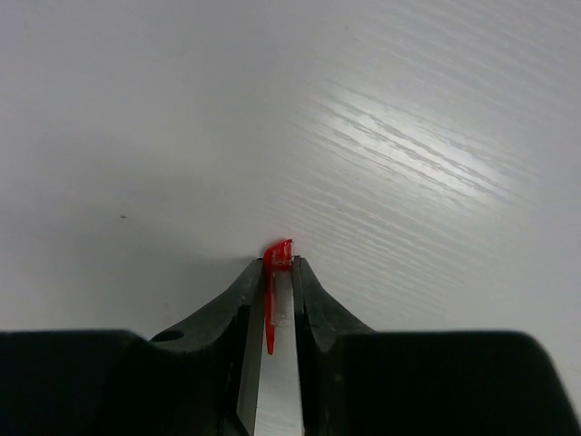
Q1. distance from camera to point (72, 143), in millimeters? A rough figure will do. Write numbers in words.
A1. One hundred thirty-nine millimetres.

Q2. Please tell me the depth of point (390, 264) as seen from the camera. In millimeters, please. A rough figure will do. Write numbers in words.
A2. One hundred fifty-nine millimetres.

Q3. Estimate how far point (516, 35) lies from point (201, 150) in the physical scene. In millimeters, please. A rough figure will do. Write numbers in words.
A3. One hundred forty-two millimetres.

